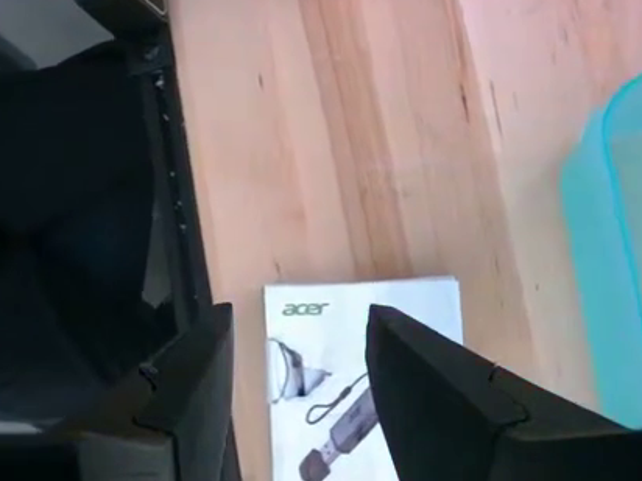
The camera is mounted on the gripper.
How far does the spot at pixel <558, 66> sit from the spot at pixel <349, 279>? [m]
0.132 meters or so.
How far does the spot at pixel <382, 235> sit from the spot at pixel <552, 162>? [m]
0.080 meters or so.
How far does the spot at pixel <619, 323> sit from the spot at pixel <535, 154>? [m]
0.078 meters or so.
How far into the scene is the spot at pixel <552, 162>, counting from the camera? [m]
About 0.236 meters.
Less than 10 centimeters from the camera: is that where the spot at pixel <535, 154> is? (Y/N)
N
